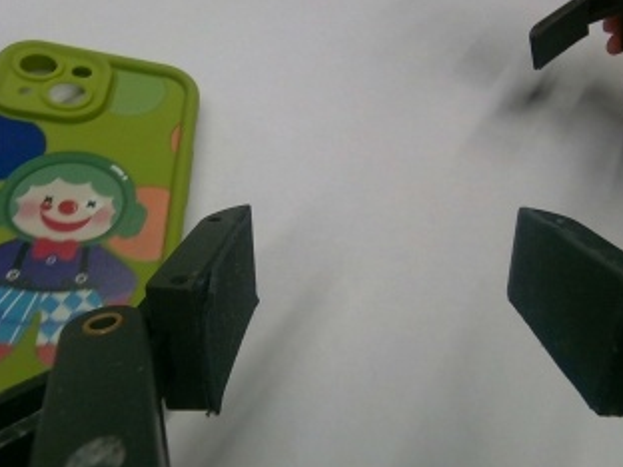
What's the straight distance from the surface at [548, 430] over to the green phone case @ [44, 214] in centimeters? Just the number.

20.0

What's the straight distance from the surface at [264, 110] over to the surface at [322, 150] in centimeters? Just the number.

3.5

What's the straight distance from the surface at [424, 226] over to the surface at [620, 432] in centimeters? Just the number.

11.9

